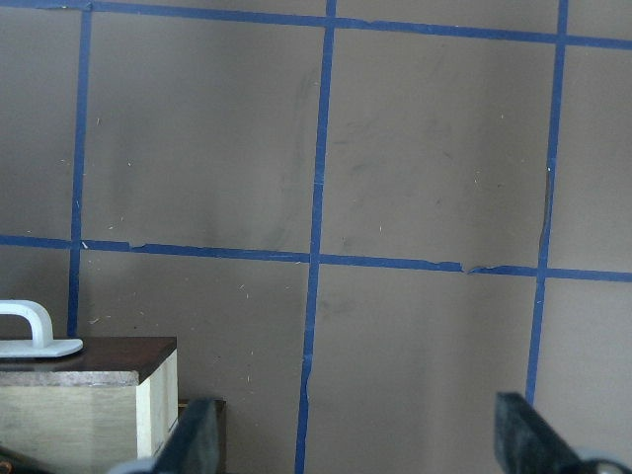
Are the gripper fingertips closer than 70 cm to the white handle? Yep.
